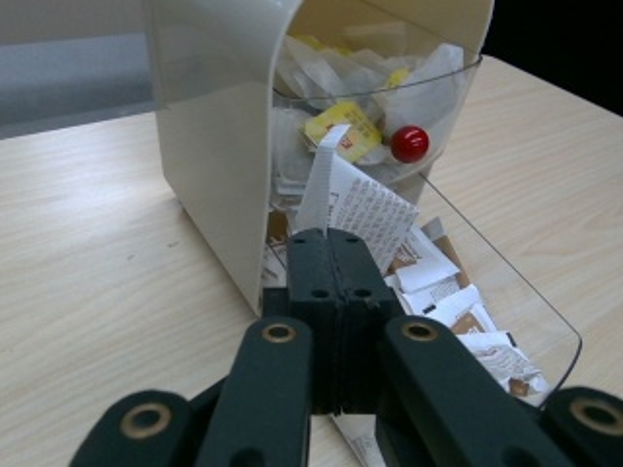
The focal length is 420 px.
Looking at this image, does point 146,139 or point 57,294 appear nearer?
point 57,294

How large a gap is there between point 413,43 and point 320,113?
8.6 centimetres

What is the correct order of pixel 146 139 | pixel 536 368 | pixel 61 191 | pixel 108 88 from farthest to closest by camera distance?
1. pixel 108 88
2. pixel 146 139
3. pixel 61 191
4. pixel 536 368

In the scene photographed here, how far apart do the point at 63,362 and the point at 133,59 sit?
2036 mm

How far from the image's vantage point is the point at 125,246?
312 millimetres

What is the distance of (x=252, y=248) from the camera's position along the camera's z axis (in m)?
0.230

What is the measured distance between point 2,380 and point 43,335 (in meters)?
0.032

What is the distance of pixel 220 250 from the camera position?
27.9cm

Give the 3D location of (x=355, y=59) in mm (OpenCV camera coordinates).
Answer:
(25, -100, 243)

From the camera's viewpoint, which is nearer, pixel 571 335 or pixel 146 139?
pixel 571 335

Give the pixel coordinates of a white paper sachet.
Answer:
[353, 205]

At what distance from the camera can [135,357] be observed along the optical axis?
251mm

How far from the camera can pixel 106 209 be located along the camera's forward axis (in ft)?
1.108

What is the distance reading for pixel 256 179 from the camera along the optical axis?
0.196 meters

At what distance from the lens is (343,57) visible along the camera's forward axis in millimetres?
241

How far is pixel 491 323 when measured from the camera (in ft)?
0.821

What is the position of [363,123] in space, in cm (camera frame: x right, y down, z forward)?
(2.5, -5.3, 20.6)

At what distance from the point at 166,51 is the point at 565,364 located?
276 mm
